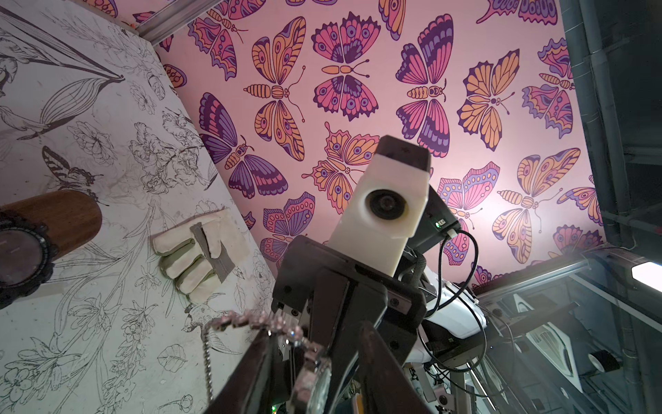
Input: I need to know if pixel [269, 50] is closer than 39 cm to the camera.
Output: No.
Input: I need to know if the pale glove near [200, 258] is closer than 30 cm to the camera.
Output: No.
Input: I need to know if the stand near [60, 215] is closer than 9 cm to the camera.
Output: No.
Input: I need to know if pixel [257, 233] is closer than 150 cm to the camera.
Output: Yes.
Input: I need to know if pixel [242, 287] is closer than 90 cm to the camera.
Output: Yes.
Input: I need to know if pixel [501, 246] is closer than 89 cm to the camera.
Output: Yes.
